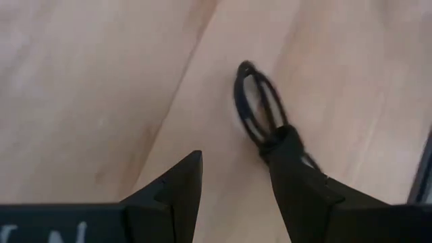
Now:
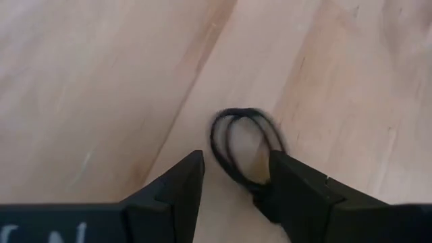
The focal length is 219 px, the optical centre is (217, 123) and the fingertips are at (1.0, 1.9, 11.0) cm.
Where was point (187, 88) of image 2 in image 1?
[187, 57]
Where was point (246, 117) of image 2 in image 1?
[251, 76]
